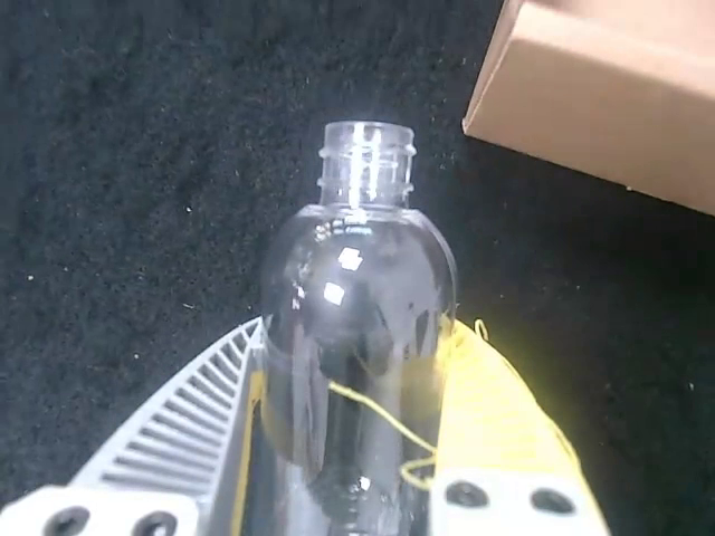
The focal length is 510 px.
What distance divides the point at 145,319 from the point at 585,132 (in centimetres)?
13.2

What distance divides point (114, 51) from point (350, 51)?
0.258ft

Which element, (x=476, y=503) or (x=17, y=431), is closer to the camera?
(x=476, y=503)

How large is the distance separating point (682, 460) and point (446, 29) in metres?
0.14

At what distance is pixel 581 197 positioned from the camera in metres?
0.15

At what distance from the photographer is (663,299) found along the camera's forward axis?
5.70 inches

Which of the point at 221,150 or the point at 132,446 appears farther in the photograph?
the point at 221,150

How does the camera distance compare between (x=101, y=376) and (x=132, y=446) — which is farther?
(x=101, y=376)

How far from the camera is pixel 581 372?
142 millimetres

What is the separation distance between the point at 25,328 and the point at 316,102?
11.3 centimetres

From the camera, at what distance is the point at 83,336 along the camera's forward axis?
0.501 feet

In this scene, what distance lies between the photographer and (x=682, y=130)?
4.29 inches

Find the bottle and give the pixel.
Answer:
(358, 290)

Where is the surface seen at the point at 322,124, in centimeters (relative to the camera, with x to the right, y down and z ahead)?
(-0.7, -4.3, 16.0)

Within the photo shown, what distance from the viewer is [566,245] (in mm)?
149

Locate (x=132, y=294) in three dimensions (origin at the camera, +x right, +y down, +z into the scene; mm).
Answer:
(-64, 10, 154)

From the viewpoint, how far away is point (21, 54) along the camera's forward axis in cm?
17.2

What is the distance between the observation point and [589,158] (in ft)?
0.46
